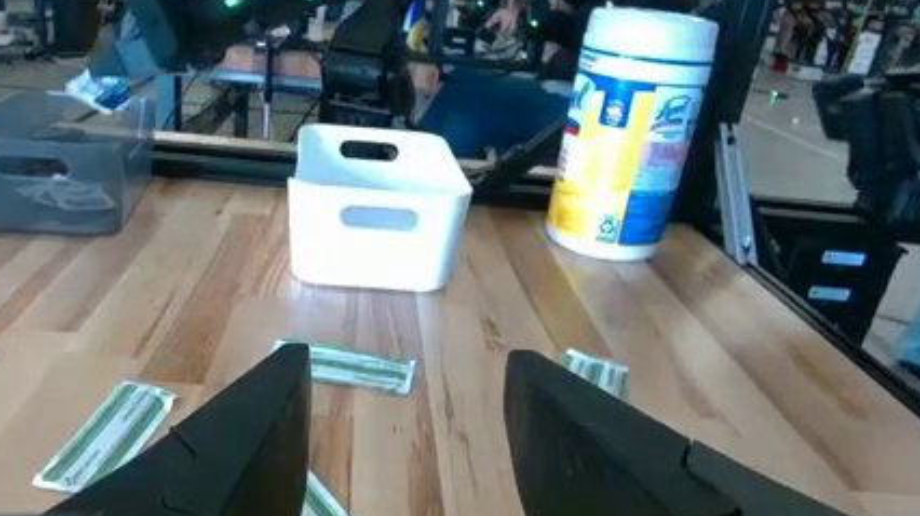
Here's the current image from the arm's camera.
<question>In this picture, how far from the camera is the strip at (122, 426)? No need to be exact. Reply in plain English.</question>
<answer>The strip at (122, 426) sits about 37 centimeters away.</answer>
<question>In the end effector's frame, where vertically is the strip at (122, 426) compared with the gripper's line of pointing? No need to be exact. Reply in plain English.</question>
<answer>15 centimeters down in the tool frame.</answer>
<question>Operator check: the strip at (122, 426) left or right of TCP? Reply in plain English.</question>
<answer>left</answer>
